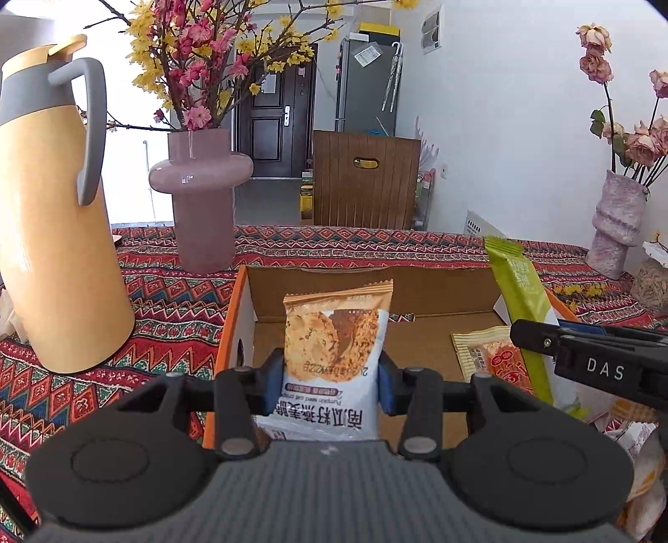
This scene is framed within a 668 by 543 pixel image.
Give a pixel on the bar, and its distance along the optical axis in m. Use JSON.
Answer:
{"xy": [518, 301], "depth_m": 0.190}

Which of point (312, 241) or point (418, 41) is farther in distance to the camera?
point (418, 41)

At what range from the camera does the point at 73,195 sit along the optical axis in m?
0.186

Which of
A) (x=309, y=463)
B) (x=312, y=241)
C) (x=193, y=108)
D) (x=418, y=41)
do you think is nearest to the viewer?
(x=309, y=463)

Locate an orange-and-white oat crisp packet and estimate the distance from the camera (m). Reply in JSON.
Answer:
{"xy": [336, 334], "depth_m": 0.138}

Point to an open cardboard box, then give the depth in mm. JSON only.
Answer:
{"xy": [236, 318], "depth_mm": 234}

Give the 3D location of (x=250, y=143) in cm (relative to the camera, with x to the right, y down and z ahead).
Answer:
(-117.7, -201.0, 424.4)

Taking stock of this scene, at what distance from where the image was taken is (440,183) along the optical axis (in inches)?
71.57

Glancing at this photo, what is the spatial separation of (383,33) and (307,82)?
191.0 centimetres

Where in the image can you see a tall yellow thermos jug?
[54,234]

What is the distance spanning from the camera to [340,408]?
0.123 metres

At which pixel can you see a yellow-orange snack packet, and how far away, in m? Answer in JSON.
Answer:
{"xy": [489, 355], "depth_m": 0.288}

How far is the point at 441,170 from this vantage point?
179.1 centimetres

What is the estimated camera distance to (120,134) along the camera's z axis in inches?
80.61

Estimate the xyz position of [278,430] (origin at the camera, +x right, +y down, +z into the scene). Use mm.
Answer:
(-23, 67, 124)

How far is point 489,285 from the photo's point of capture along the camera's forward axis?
34.8 centimetres

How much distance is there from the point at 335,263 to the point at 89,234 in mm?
345

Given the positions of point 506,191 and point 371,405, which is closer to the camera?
point 371,405

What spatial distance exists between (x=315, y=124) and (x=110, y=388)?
4636mm

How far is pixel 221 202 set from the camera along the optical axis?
1.308ft

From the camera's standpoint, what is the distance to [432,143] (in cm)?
190.6

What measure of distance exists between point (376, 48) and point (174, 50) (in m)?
2.897
